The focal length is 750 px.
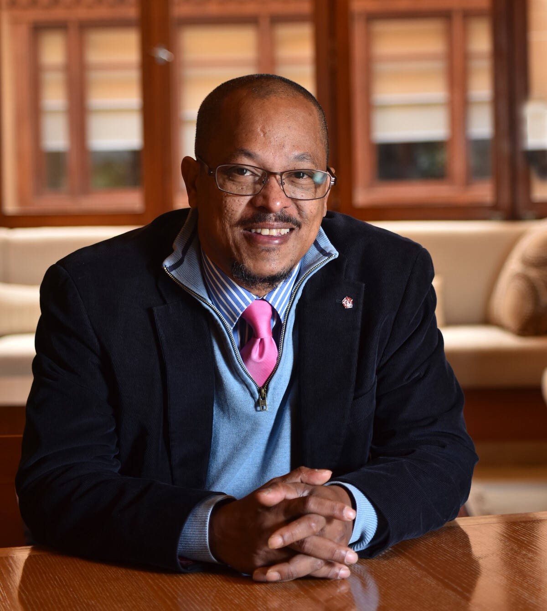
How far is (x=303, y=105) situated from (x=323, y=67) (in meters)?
3.67

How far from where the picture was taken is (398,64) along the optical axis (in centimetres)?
494

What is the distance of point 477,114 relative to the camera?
191 inches

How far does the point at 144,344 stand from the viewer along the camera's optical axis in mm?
1242

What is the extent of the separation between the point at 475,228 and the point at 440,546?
368 cm

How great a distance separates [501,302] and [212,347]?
3116 mm

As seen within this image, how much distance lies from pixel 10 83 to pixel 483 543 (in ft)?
15.7

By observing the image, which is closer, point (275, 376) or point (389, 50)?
point (275, 376)

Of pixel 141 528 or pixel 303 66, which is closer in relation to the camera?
pixel 141 528

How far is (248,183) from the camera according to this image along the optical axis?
4.20 ft

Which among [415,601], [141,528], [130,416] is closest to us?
[415,601]

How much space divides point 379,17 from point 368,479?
4368 mm

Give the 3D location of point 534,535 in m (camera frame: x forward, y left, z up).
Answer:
(0.99, -0.35, -0.30)

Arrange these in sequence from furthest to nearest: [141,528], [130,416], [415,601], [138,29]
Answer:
1. [138,29]
2. [130,416]
3. [141,528]
4. [415,601]

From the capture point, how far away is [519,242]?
4.26 metres

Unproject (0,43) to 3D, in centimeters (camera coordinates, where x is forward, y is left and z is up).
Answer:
(494, 181, 174)

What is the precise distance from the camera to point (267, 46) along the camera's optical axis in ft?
16.4

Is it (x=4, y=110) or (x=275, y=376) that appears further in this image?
(x=4, y=110)

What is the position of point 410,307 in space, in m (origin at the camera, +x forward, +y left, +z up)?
(1.34, -0.25, 0.00)

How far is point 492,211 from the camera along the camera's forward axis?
4773 mm

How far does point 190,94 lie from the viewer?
496 centimetres

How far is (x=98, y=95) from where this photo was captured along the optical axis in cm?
501

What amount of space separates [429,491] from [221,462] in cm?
37
